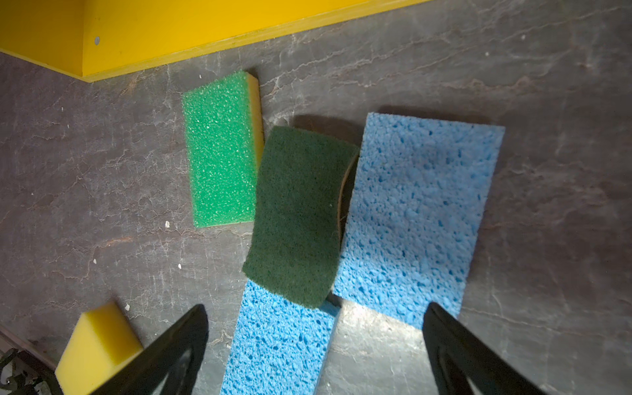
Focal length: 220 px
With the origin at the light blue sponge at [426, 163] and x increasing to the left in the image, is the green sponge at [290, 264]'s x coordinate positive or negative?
positive

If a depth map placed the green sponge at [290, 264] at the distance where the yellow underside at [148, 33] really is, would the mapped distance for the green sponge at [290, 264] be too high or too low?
too high

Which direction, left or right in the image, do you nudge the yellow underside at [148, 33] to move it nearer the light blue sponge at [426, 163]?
right

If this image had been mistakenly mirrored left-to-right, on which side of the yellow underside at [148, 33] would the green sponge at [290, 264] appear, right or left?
left

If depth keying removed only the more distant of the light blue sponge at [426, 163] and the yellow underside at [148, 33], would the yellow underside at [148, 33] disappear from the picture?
yes

